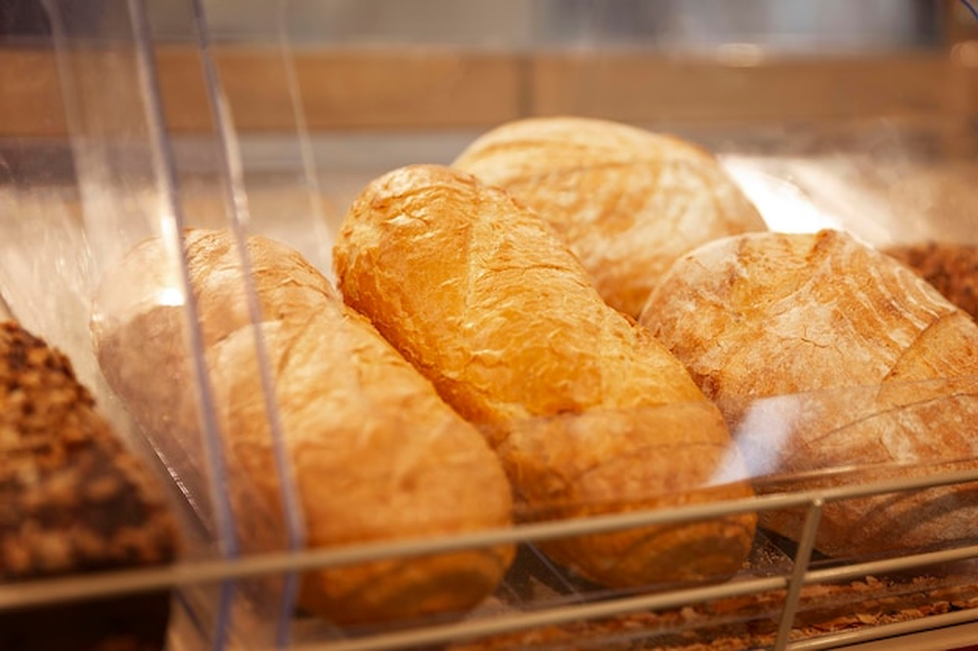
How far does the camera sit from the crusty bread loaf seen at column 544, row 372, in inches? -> 28.1 in.
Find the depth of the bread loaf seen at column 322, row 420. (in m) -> 0.636 m.
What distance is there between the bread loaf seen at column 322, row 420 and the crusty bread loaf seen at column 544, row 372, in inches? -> 4.8 in.
